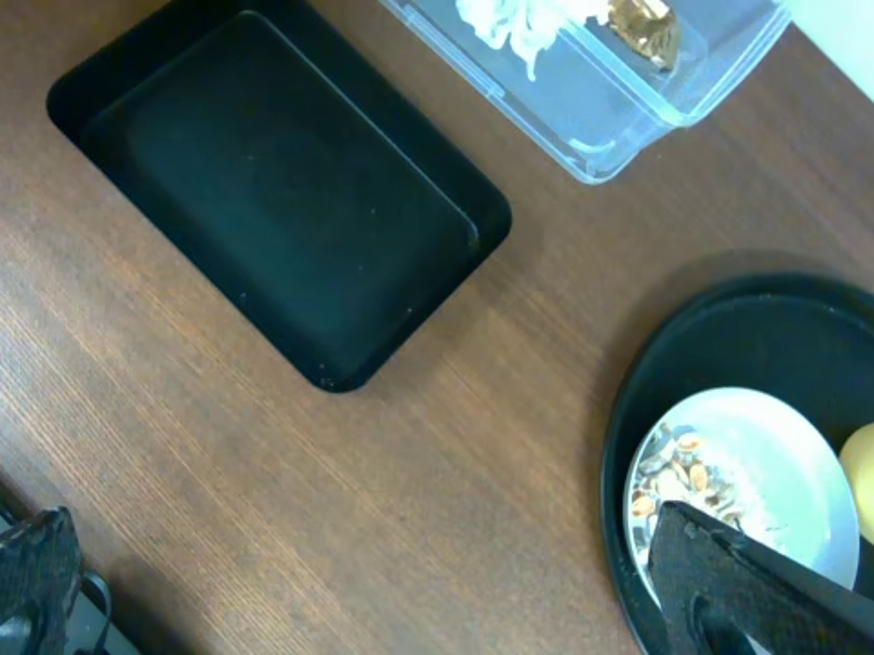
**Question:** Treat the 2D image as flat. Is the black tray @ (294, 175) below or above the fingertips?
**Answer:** In the 2D image, the black tray @ (294, 175) is above the fingertips.

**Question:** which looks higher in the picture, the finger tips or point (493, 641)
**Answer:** The finger tips are higher in the picture.

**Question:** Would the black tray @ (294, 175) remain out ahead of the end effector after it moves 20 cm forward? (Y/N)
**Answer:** Y

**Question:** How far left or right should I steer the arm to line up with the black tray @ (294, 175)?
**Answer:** About 5.5 cm left.

